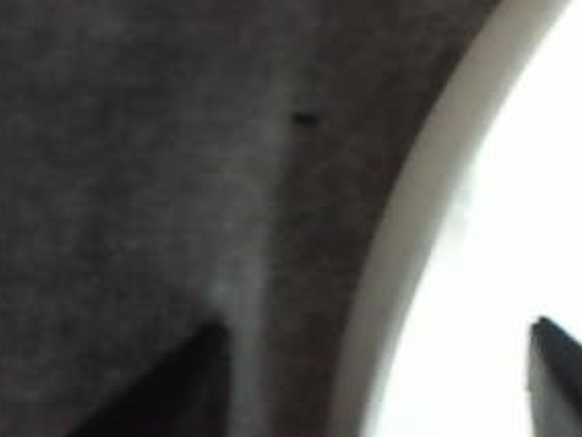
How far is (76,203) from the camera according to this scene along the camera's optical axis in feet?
0.38

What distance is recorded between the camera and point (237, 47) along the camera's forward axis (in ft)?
0.39

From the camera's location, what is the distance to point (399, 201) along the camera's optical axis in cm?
12.6

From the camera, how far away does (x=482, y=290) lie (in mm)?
146

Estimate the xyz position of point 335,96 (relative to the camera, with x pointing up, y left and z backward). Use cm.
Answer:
(1.7, -0.6, -12.7)

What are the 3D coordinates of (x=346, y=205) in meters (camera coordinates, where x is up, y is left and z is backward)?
(0.002, -0.008, -0.134)

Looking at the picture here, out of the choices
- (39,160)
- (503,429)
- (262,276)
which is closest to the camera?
(39,160)

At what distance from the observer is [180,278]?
126 millimetres

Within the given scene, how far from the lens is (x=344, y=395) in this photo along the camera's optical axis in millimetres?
122

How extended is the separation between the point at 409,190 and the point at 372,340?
0.066 ft

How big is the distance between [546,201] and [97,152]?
0.07 m

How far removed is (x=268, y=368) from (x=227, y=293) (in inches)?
0.60

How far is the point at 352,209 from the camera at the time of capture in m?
0.14

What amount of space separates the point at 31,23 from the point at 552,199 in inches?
3.36

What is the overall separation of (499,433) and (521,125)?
56 mm

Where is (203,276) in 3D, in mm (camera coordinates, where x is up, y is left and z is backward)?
(-8, 12, -127)

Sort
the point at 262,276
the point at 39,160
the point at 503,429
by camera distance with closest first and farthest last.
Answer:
1. the point at 39,160
2. the point at 262,276
3. the point at 503,429

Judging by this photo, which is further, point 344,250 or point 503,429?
point 503,429

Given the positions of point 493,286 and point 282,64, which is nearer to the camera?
point 282,64

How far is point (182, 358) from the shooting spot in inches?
4.49

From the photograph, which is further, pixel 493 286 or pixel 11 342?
pixel 493 286

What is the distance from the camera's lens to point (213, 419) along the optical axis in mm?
114

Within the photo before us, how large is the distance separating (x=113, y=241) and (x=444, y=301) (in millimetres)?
52
